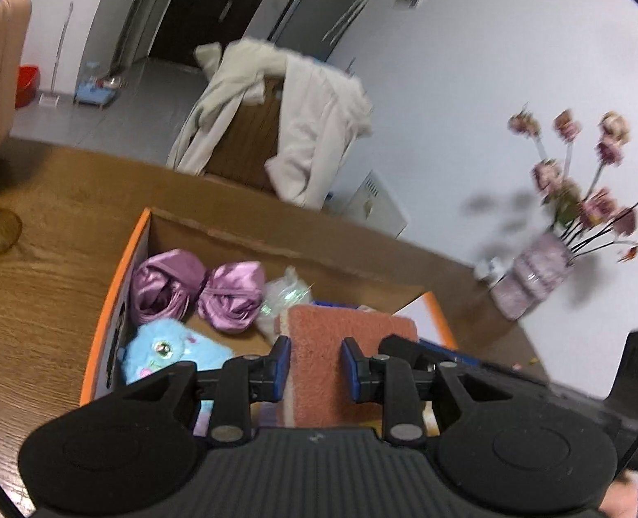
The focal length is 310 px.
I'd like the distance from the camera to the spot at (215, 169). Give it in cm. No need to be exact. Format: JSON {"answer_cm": 90}
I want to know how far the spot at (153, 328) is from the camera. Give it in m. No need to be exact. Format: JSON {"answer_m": 0.19}
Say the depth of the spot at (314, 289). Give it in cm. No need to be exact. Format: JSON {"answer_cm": 32}
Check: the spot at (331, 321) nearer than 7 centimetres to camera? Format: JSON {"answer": false}
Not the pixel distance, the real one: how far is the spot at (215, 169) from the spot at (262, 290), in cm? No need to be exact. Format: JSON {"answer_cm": 77}
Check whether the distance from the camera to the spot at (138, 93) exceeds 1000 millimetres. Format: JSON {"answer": true}
